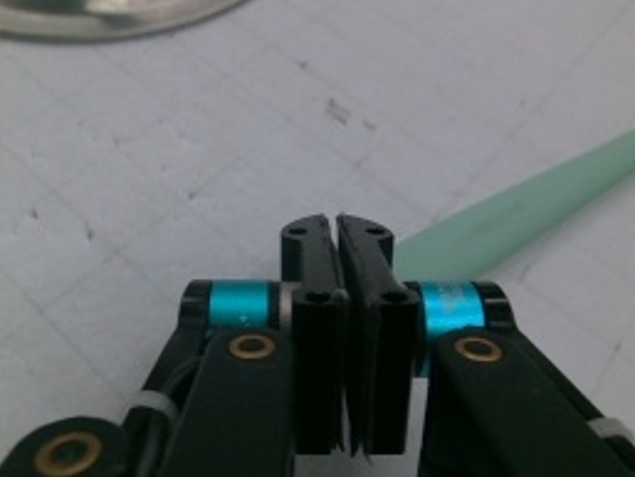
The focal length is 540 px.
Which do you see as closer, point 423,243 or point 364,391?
point 364,391

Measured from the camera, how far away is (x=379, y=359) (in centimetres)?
7.1

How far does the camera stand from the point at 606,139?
16.0cm

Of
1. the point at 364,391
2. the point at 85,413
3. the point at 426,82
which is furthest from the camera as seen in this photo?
the point at 426,82

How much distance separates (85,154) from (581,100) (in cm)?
14.5

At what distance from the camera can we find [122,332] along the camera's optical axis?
0.353 feet

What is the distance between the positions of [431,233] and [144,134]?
7.6 cm

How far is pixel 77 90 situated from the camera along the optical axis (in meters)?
0.142

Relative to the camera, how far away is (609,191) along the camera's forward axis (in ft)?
0.488

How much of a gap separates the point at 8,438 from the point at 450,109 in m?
0.136

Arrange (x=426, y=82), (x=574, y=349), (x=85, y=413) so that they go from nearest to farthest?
(x=85, y=413)
(x=574, y=349)
(x=426, y=82)

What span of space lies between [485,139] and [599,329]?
0.058 metres

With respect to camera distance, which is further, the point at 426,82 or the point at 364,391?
the point at 426,82

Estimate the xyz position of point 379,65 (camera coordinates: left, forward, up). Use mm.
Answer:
(-18, 164, 52)

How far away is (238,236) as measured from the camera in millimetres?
124

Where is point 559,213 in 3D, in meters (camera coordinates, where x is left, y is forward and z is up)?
(-0.061, 0.140, 0.006)

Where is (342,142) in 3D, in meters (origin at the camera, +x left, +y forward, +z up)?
(-0.006, 0.145, 0.026)

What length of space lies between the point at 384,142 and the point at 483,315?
81 mm

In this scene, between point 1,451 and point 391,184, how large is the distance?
0.339 ft

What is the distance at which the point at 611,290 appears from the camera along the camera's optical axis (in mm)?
131

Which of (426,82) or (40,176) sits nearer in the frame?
(40,176)

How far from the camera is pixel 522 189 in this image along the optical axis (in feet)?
0.469

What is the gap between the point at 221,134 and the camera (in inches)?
5.51
